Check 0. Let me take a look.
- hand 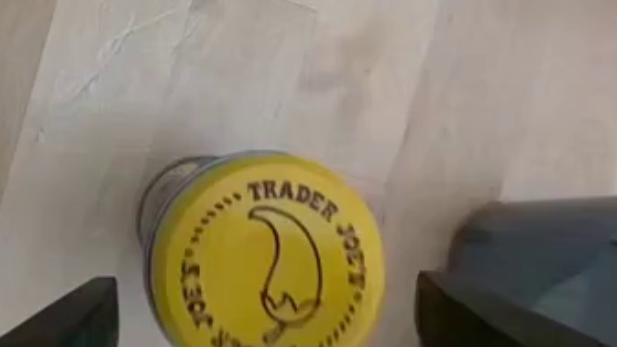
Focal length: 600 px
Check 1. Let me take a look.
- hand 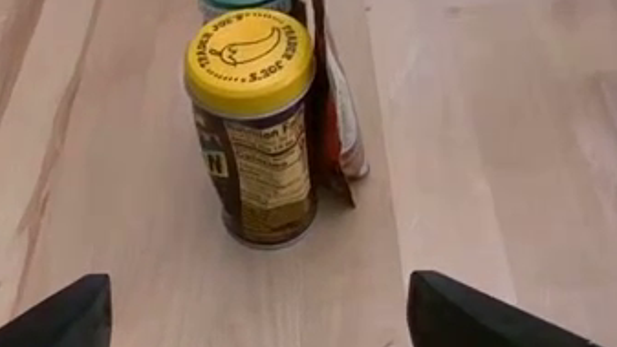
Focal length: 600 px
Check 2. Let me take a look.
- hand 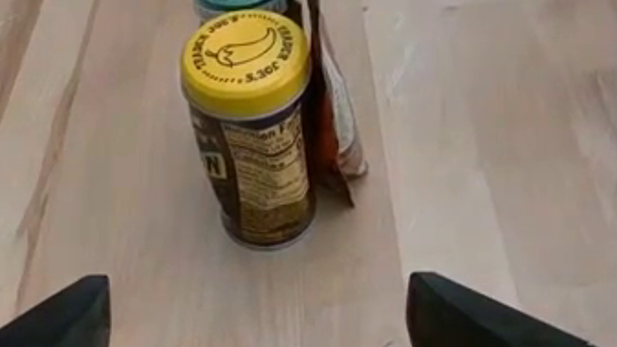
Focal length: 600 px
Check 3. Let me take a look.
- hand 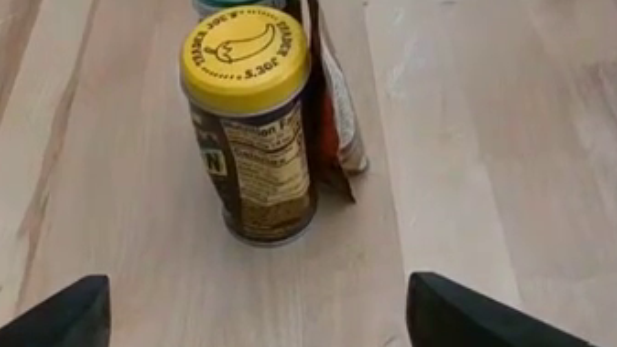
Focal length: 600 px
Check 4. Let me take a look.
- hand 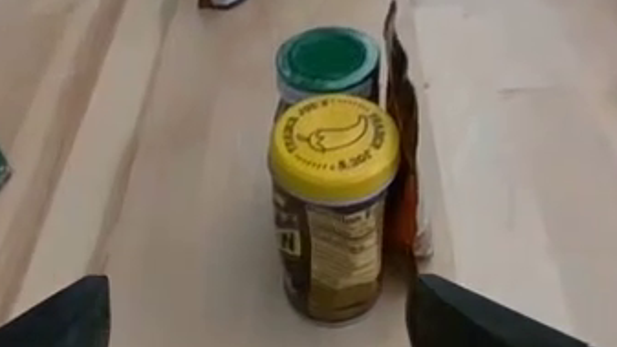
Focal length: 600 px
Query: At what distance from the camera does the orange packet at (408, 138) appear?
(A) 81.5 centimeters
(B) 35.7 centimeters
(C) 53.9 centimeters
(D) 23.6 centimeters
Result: (D) 23.6 centimeters
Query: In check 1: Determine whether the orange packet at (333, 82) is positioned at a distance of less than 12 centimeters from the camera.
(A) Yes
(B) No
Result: (B) No
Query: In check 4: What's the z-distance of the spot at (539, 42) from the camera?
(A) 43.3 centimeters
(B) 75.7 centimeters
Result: (A) 43.3 centimeters
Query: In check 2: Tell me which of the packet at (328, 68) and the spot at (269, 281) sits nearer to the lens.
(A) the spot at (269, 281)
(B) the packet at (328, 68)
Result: (B) the packet at (328, 68)
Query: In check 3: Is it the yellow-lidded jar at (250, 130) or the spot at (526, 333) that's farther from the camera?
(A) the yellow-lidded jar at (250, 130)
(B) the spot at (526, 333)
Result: (A) the yellow-lidded jar at (250, 130)
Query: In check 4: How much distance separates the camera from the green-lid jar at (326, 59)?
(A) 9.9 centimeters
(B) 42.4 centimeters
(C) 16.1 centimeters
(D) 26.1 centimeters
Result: (D) 26.1 centimeters
